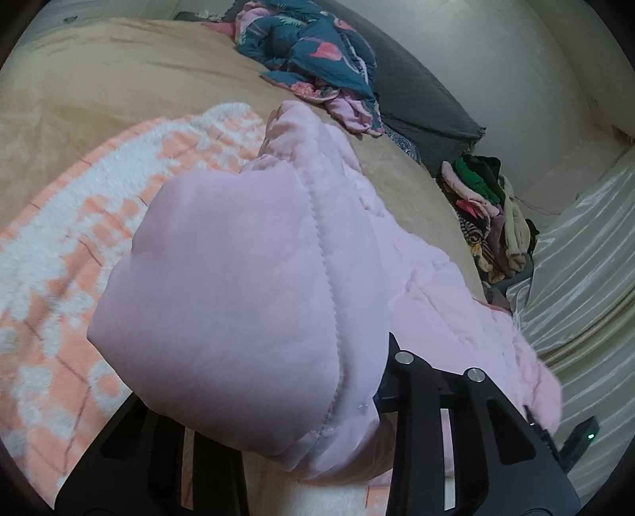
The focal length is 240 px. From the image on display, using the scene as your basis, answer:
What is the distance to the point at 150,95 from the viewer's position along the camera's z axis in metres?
0.27

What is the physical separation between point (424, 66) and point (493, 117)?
76.3 centimetres

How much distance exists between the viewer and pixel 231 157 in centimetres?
28.4

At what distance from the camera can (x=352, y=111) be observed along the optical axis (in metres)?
0.78

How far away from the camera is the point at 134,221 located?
0.16 metres

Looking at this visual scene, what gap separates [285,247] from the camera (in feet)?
0.21

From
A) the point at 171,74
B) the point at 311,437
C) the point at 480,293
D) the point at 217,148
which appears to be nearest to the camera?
the point at 311,437

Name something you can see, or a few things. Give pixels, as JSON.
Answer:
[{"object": "beige bed", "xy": [119, 87]}]

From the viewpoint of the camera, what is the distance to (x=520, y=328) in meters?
1.27

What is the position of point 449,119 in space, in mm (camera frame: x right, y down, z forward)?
(1009, -1012, 1449)

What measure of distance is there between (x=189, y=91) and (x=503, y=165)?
7.963 ft

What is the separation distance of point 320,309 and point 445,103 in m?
2.03

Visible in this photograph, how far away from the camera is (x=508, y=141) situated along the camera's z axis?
1535 mm

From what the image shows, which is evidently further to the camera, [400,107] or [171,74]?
[400,107]

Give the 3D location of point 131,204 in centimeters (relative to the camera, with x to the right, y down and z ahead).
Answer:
(-16.3, -4.3, 16.6)

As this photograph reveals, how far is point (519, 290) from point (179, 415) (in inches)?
83.06

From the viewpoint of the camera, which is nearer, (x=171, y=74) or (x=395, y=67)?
(x=171, y=74)

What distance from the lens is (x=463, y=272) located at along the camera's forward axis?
71.5 centimetres
